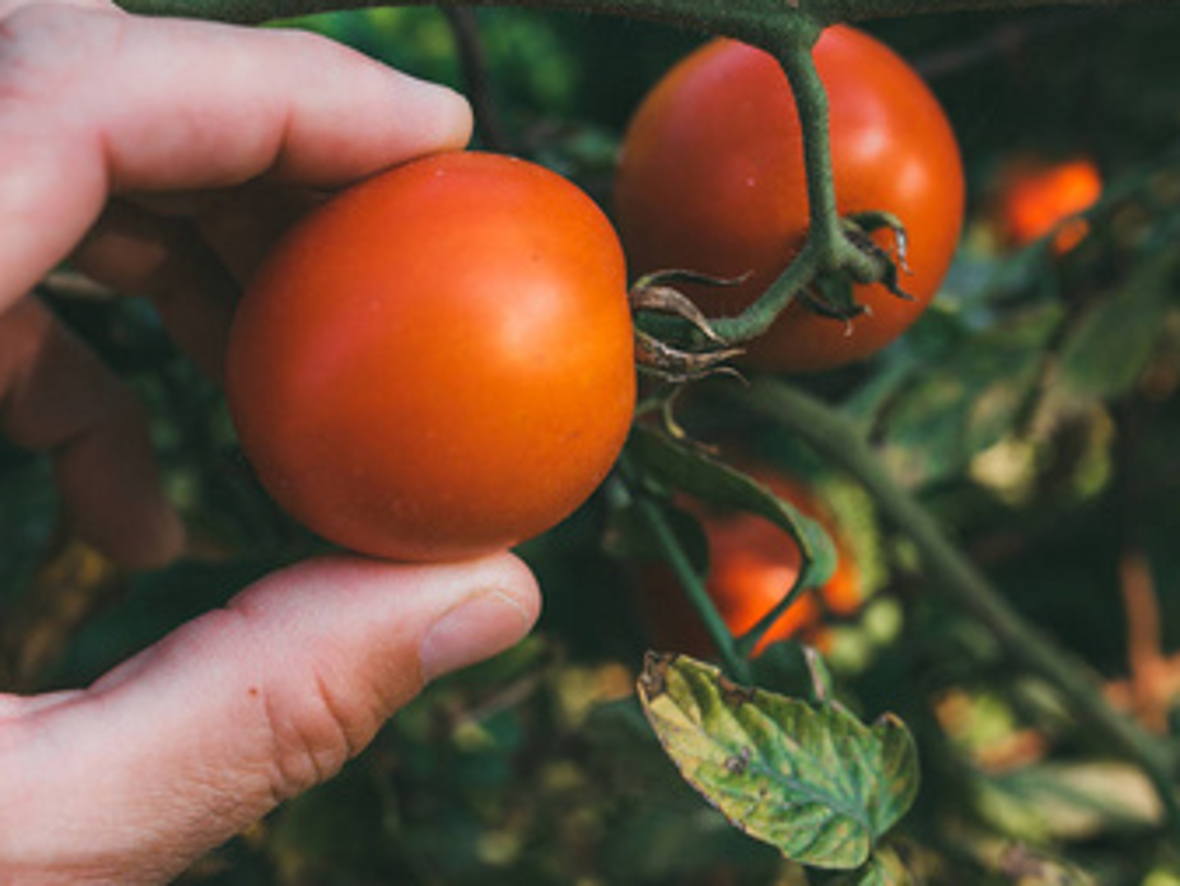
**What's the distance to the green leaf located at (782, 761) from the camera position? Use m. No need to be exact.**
Roughly 0.27 m from the viewpoint.

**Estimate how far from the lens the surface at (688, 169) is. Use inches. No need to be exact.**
The camera is 11 in from the surface at (688, 169).

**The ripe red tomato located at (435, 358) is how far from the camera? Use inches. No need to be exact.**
Roughly 10 in.

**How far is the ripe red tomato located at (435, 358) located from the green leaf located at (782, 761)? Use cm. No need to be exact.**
Approximately 7 cm.

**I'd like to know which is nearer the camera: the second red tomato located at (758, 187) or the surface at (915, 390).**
The second red tomato located at (758, 187).

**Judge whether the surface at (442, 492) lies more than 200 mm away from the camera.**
Yep

